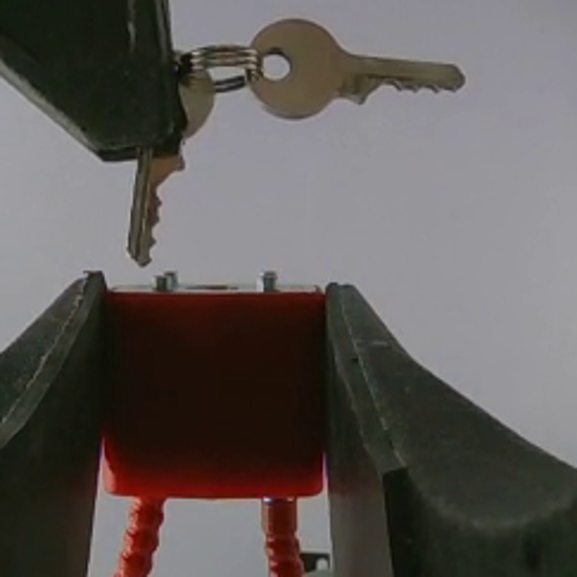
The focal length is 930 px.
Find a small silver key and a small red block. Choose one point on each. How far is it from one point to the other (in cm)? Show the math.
Small silver key: at (326, 72), depth ≈ 14.6 cm
Small red block: at (214, 371), depth ≈ 13.6 cm
Difference in the image plane ≈ 4.8 cm
Depth difference = 14.6 - 13.6 = 1.0 cm
Distance = sqrt(difference in the image plane^2 + depth difference^2) = sqrt(4.8^2 + 1.0^2) = 4.9 cm
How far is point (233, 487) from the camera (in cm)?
13.6
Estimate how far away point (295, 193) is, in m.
0.816
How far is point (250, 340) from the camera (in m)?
0.136
